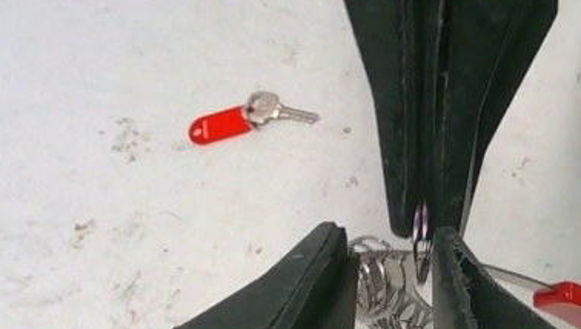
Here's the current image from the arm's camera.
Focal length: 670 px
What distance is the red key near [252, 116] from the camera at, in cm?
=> 45.9 cm.
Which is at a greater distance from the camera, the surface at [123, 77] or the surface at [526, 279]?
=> The surface at [123, 77].
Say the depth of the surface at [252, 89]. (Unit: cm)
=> 47.2 cm.
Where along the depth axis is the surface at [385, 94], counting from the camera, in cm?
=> 15.2 cm.
